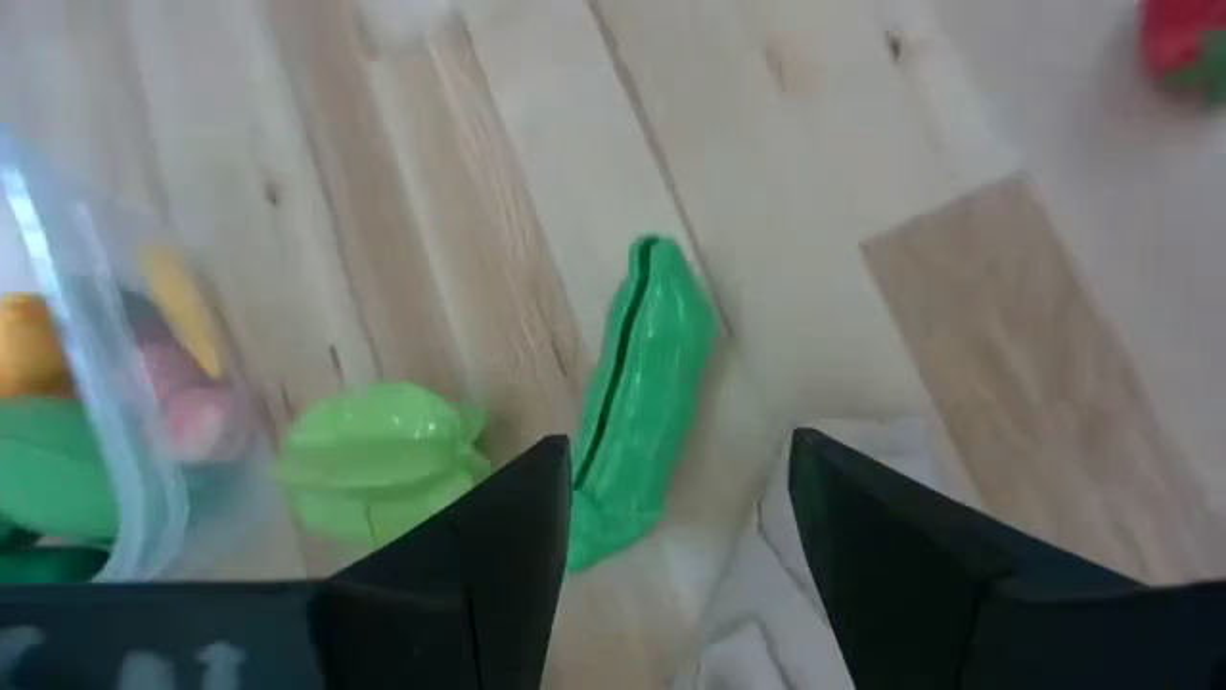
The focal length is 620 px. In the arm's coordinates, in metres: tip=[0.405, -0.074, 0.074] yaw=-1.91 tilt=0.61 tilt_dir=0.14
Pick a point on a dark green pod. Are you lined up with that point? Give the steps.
Dark green pod: pixel (642, 401)
Going straight down, the gripper lands at: (737, 462)
Error right in the picture ≈ -0.021 m
Error up in the picture ≈ 0.016 m
Picture right, in the arm's axes = (cos(yaw), sin(yaw)) = (cos(-1.91), sin(-1.91)) = (-0.333, -0.943)
Picture up, in the arm's axes = (-sin(yaw), cos(yaw)) = (0.943, -0.333)
Move = error right * picture right + error up * picture up = -0.021 * (-0.333, -0.943) + 0.016 * (0.943, -0.333) = (0.022, 0.014) m
Goal = tip + move = (0.405, -0.074) + (0.022, 0.014) = (0.427, -0.060) m
Distance to move = sqrt(0.022^2 + 0.014^2) = 0.026 m
Lined up (within 0.02 m)? 0.026 >= 0.02, so no
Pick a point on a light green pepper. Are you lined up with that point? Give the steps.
Light green pepper: pixel (374, 460)
Going straight down, the gripper lands at: (737, 462)
Error right in the picture ≈ -0.097 m
Error up in the picture ≈ 0.001 m
Picture right, in the arm's axes = (cos(yaw), sin(yaw)) = (cos(-1.91), sin(-1.91)) = (-0.333, -0.943)
Picture up, in the arm's axes = (-sin(yaw), cos(yaw)) = (0.943, -0.333)
Move = error right * picture right + error up * picture up = -0.097 * (-0.333, -0.943) + 0.001 * (0.943, -0.333) = (0.033, 0.091) m
Goal = tip + move = (0.405, -0.074) + (0.033, 0.091) = (0.438, 0.017) m
Distance to move = sqrt(0.033^2 + 0.091^2) = 0.097 m
Lined up (within 0.02 m)? 0.097 >= 0.02, so no
